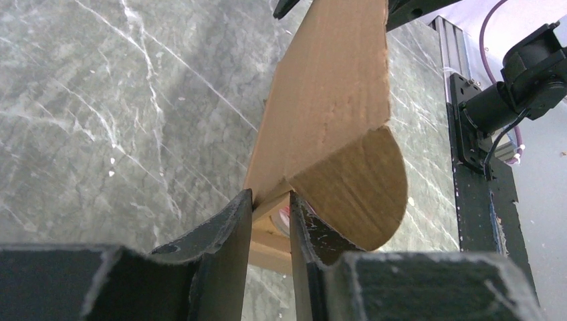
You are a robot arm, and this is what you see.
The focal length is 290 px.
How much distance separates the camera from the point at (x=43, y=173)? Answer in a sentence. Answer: Its depth is about 7.9in.
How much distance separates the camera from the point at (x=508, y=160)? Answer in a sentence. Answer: Its depth is about 18.1in.
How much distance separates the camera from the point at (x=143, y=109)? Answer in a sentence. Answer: Its depth is about 9.9in.
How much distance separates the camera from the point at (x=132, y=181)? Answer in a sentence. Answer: Its depth is about 8.7in.
